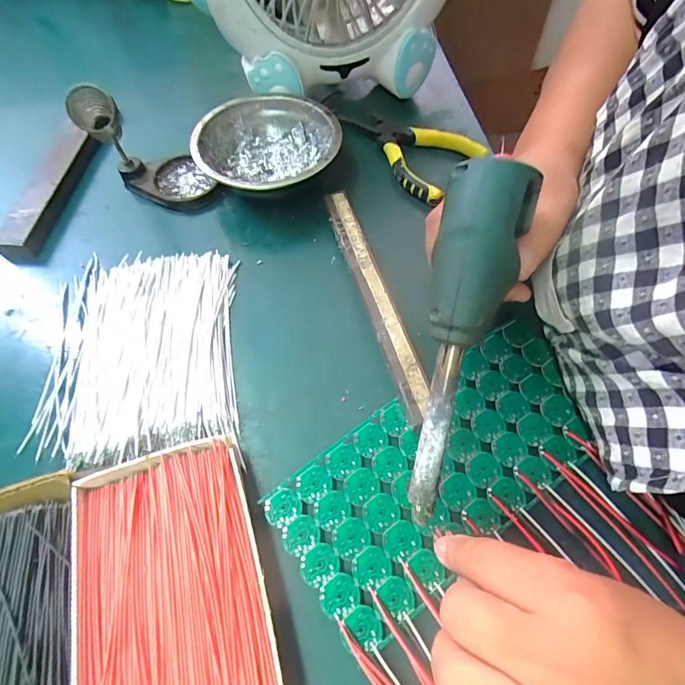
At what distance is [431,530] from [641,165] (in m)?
0.212

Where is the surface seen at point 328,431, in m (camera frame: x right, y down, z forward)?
(-0.009, 0.060, 0.264)

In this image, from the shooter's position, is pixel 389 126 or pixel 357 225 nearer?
pixel 357 225

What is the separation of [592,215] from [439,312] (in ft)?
0.315

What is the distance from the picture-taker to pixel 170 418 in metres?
0.253

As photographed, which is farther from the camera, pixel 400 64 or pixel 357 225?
pixel 400 64

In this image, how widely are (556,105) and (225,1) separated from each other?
0.878 ft

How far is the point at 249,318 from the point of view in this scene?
1.002ft

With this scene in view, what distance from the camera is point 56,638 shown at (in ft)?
0.651

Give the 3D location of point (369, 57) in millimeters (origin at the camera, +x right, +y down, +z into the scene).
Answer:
(25, -264, 366)

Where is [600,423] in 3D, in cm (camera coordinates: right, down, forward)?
(13.7, 4.3, 21.0)

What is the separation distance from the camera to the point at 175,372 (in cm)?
27.0

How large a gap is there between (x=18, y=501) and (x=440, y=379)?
24.5 cm

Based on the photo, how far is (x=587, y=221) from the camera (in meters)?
0.205

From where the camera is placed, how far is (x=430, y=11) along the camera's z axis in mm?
351

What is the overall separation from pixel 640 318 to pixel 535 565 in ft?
0.376

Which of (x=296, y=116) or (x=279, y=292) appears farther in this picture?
(x=296, y=116)

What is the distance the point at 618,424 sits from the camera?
19.7 centimetres

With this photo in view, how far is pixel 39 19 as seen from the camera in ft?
1.833

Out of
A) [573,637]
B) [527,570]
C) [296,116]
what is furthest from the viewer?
[296,116]

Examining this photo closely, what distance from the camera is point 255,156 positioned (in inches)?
14.06

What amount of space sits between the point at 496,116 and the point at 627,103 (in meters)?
0.720

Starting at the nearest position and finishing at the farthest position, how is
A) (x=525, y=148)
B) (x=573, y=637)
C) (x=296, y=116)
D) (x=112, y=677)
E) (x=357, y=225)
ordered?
(x=573, y=637), (x=112, y=677), (x=525, y=148), (x=357, y=225), (x=296, y=116)
